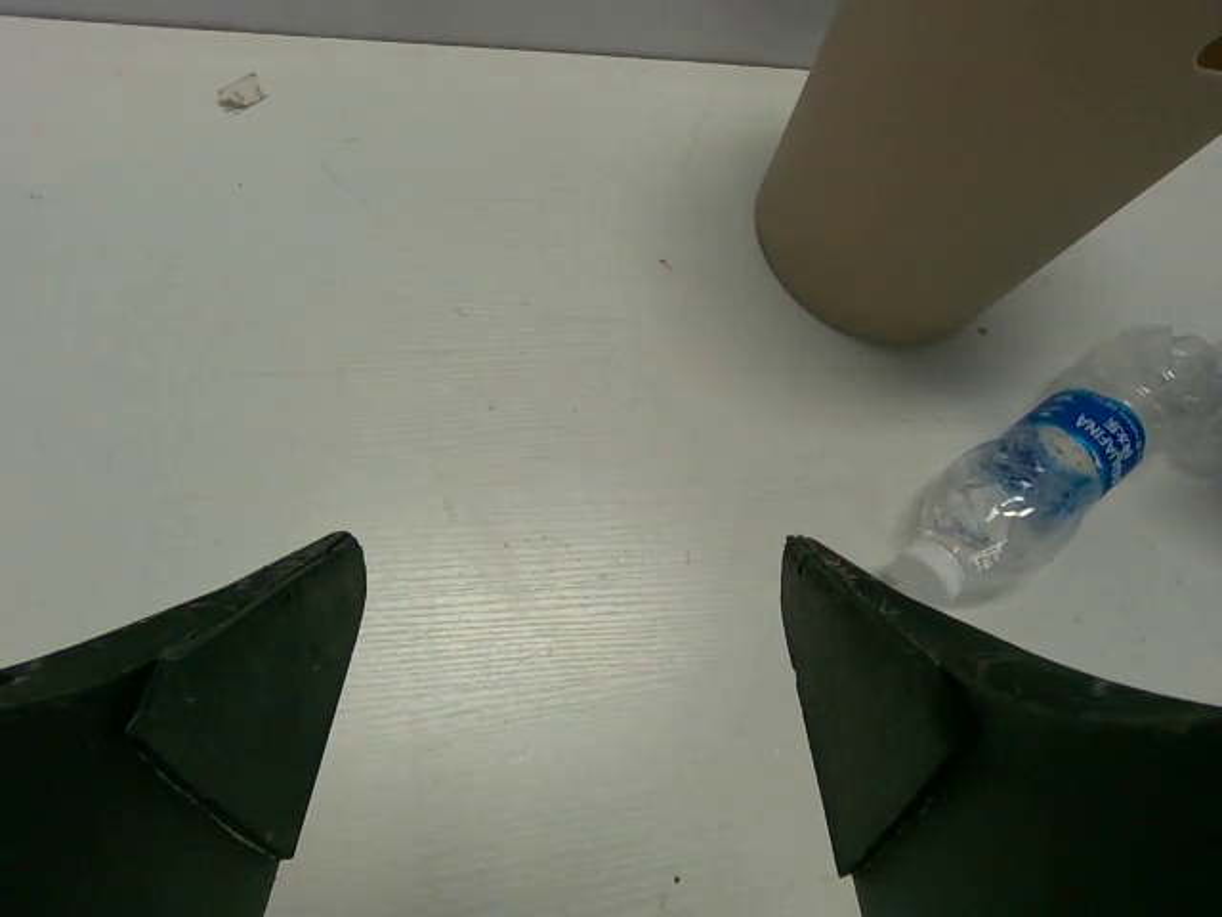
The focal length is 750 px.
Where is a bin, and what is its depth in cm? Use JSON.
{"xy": [974, 153], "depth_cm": 30.9}
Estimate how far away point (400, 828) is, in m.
0.307
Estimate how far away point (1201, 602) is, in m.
0.418
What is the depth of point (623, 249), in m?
0.438
